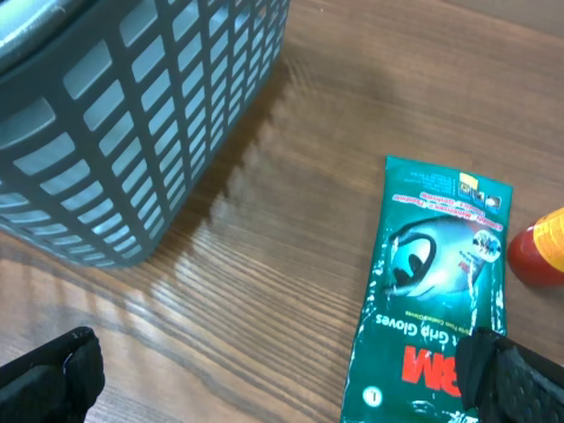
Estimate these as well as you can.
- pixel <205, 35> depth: 9.5 in
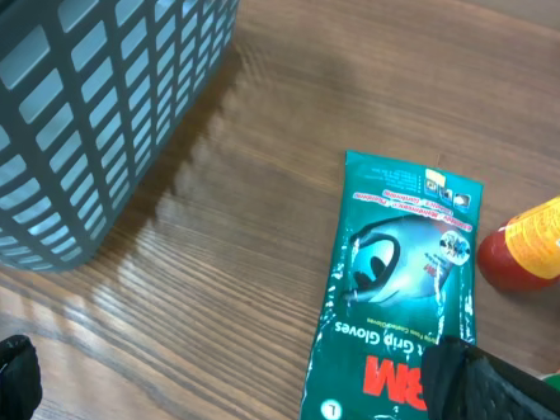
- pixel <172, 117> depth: 14.4 in
